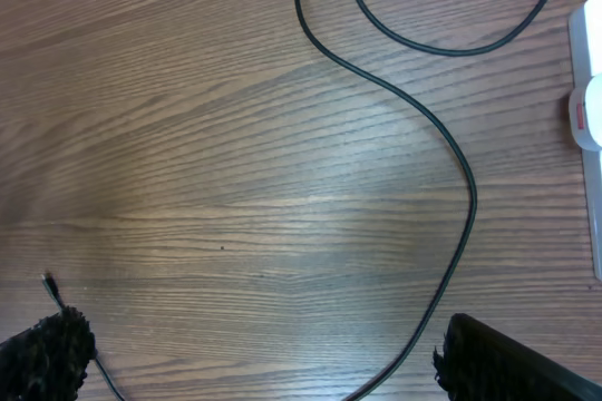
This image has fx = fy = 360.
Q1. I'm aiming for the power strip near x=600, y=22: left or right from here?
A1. Should be right.

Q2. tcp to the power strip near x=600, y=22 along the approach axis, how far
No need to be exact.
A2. About 20 cm.

